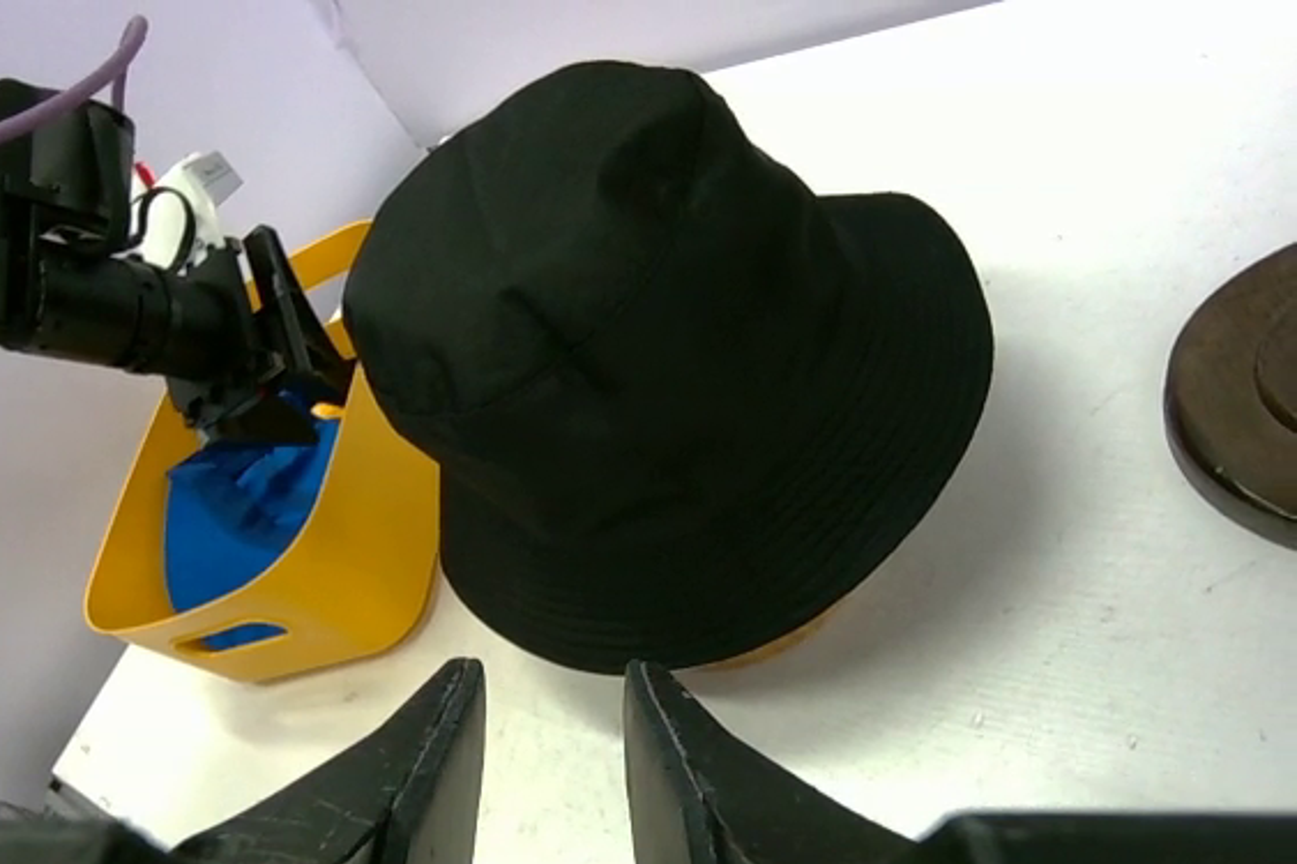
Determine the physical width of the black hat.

0.228 m

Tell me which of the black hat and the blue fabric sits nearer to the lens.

The black hat is closer.

